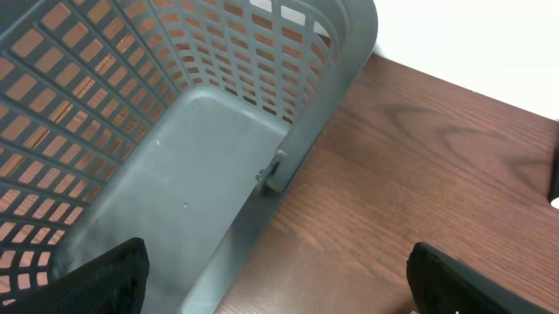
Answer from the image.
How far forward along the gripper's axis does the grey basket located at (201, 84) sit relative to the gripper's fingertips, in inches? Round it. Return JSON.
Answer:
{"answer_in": 15}
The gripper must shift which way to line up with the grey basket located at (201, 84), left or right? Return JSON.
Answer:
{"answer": "left"}
